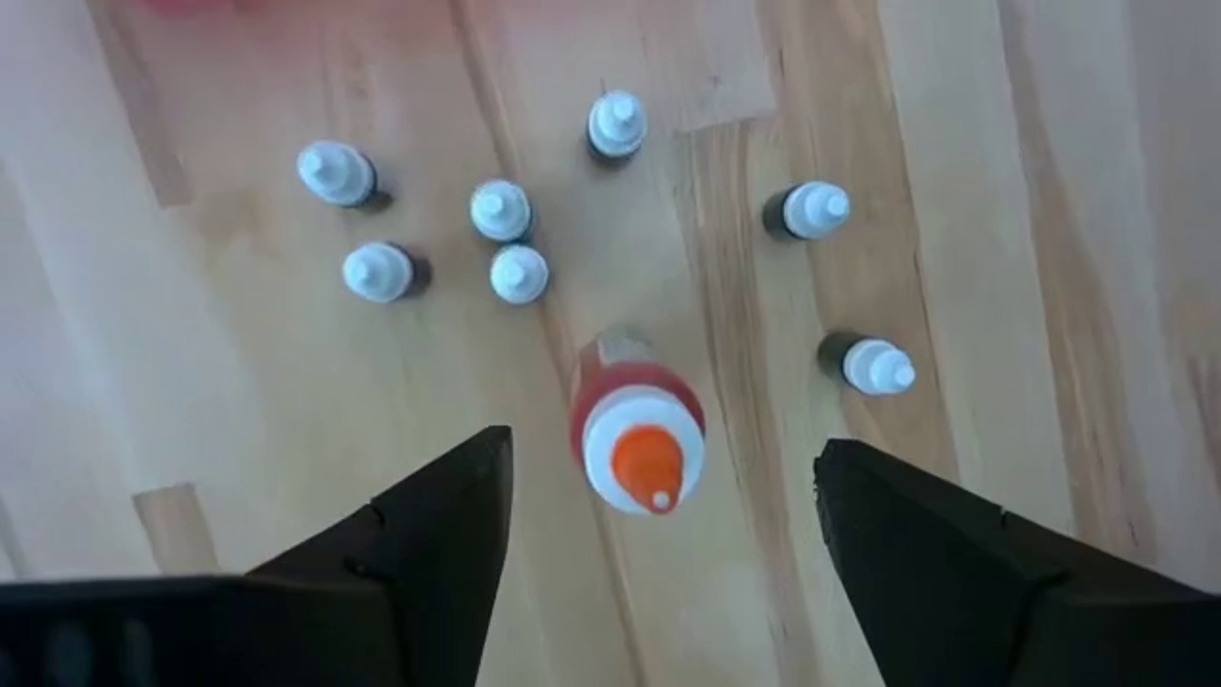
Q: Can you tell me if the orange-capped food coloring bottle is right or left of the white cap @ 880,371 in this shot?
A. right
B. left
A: B.
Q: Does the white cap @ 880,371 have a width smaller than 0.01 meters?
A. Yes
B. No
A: B.
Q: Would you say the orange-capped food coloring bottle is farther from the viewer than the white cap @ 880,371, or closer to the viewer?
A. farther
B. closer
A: B.
